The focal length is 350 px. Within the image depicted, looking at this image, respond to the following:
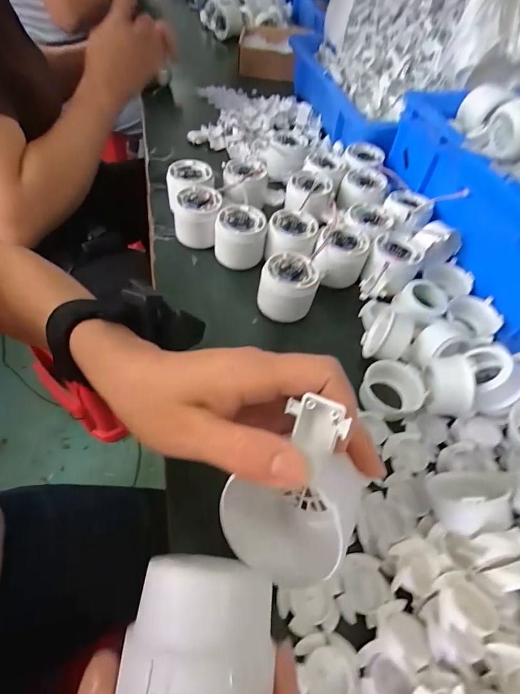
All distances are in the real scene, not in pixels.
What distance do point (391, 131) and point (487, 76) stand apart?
0.427ft

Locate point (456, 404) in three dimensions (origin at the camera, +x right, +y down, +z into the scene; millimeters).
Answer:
(162, 49, 301)

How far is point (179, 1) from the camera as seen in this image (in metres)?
1.025

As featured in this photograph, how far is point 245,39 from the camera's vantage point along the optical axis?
2.550ft

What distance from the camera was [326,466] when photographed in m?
0.164

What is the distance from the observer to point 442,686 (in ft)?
0.671

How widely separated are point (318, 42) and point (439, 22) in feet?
0.717

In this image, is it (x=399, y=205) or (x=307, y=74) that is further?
(x=307, y=74)

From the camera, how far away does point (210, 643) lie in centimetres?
10.9

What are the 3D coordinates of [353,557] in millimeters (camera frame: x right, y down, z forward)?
(66, 154, 256)

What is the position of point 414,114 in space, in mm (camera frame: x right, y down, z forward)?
(188, -287, 459)

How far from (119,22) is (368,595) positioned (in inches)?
29.12

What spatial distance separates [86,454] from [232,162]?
0.894 m

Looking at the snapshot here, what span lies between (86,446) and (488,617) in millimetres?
1012

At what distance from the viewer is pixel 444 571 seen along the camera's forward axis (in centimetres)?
24.1

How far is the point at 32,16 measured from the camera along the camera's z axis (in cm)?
89.8

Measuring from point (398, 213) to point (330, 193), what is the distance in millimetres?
86

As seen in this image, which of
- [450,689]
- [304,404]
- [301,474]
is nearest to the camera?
[301,474]

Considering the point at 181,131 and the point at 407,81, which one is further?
the point at 181,131

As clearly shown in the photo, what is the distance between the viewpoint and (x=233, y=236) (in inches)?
15.35

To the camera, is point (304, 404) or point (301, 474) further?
point (304, 404)

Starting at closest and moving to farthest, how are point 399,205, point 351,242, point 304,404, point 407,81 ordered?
point 304,404, point 351,242, point 399,205, point 407,81

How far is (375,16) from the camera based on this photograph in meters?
0.655
